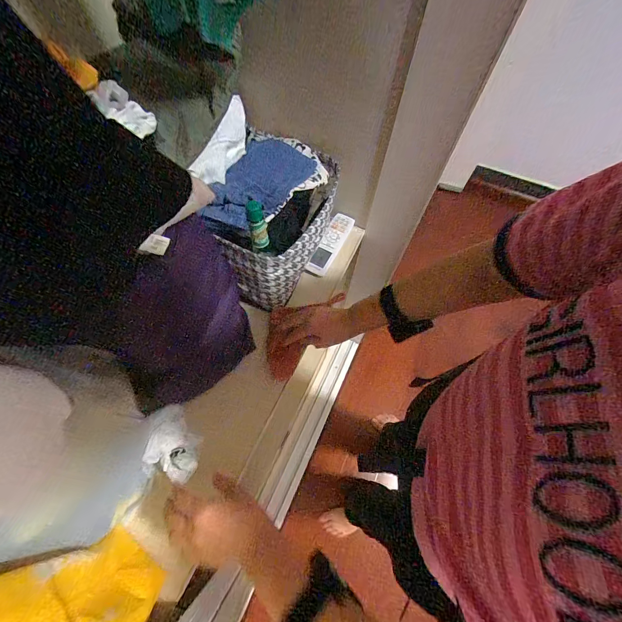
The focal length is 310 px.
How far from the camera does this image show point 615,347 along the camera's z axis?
0.646 feet

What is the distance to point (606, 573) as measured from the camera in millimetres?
161

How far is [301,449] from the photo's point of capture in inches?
45.35

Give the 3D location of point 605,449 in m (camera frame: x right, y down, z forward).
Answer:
(0.176, 0.083, 0.184)

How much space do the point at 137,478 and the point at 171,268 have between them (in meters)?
0.310

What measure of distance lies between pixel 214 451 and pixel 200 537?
0.170 metres

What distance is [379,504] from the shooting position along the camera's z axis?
3.605 feet

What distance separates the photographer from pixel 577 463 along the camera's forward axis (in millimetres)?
193

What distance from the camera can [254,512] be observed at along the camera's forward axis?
0.359 metres

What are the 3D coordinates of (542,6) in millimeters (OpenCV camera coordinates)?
(233, -306, 310)

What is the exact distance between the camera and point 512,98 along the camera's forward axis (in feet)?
1.389

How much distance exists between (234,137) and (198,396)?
470 millimetres

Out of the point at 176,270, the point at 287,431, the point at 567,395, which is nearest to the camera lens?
the point at 567,395

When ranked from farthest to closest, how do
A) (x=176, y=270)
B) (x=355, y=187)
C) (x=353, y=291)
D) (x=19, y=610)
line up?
(x=353, y=291), (x=355, y=187), (x=176, y=270), (x=19, y=610)

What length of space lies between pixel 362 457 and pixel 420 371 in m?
0.404

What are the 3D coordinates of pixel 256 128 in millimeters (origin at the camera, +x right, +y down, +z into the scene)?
(-113, -376, 633)

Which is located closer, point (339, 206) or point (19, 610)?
point (19, 610)

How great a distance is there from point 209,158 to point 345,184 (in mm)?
269

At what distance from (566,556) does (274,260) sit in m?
0.427

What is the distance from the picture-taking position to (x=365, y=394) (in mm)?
1234

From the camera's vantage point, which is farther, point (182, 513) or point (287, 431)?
point (287, 431)

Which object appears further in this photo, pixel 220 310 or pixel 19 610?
pixel 220 310

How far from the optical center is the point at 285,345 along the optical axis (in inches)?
22.01
